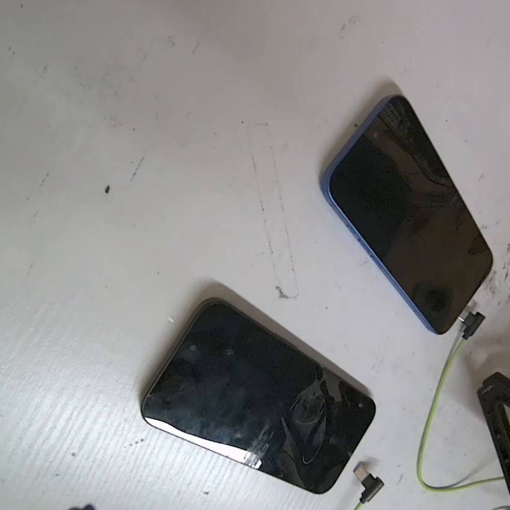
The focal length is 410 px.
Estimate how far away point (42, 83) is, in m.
0.165
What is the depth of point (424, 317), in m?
0.284
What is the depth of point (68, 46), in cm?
16.6
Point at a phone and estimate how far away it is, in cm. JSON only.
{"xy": [389, 187], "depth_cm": 24.2}
